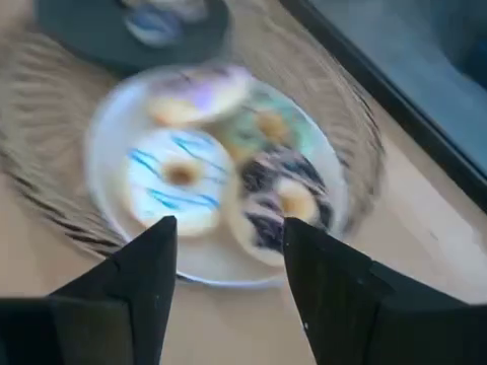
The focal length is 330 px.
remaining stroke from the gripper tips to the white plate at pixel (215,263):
0.078 m
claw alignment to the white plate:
Left by 0.003 m, then down by 0.063 m
